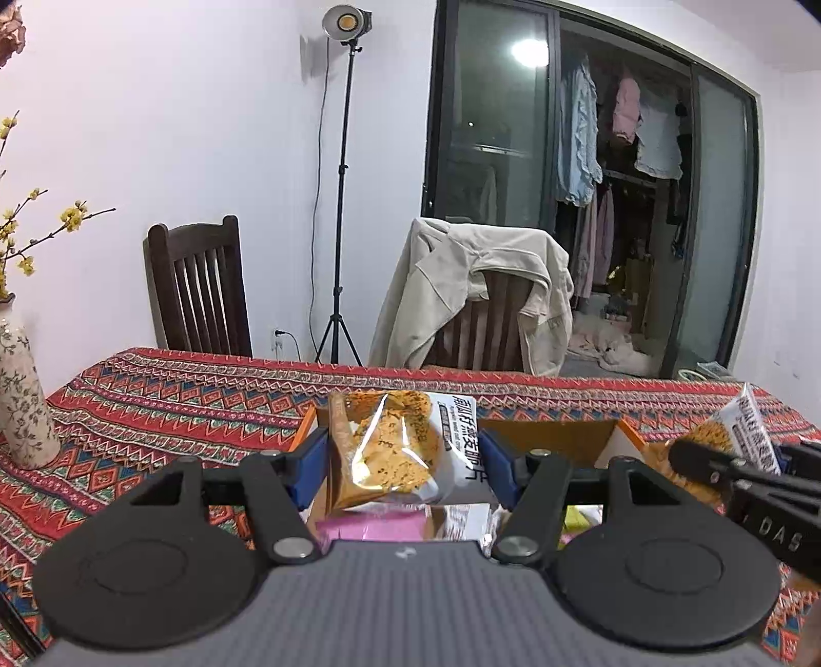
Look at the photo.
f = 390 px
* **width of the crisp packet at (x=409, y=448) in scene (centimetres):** 5
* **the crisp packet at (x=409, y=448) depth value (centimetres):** 14
